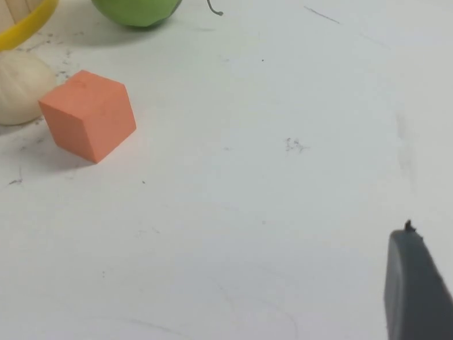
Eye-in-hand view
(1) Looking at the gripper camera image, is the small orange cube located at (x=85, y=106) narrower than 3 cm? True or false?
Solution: false
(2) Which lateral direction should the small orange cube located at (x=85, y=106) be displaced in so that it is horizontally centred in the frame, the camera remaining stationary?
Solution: right
